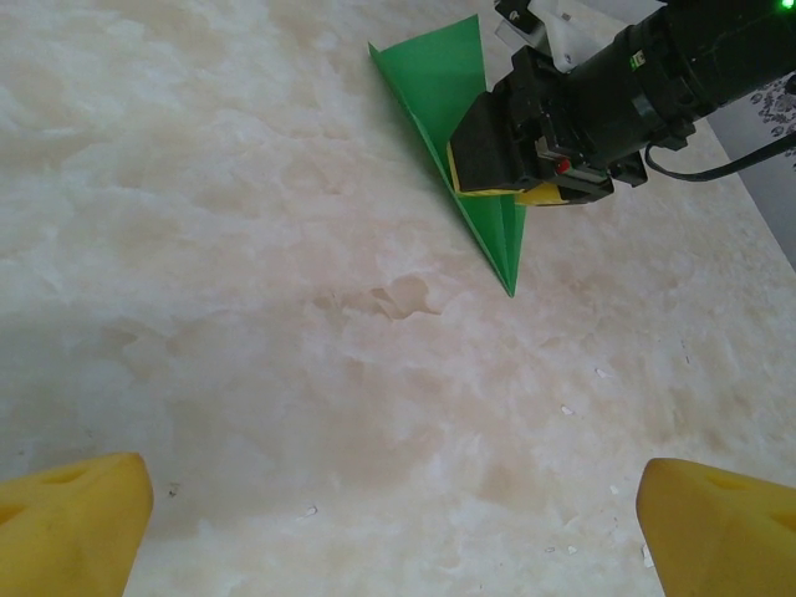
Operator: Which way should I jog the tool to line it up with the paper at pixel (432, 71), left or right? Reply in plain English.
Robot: The paper at pixel (432, 71) is positioned to the gripper's right.
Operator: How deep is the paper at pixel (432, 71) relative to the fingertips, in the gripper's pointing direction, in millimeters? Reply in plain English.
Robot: Along the tool axis, the paper at pixel (432, 71) sits beyond the tool tip by 306 mm.
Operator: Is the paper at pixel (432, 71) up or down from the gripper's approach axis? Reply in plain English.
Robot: In the tool frame, the vertical direction toward the paper at pixel (432, 71) is up.
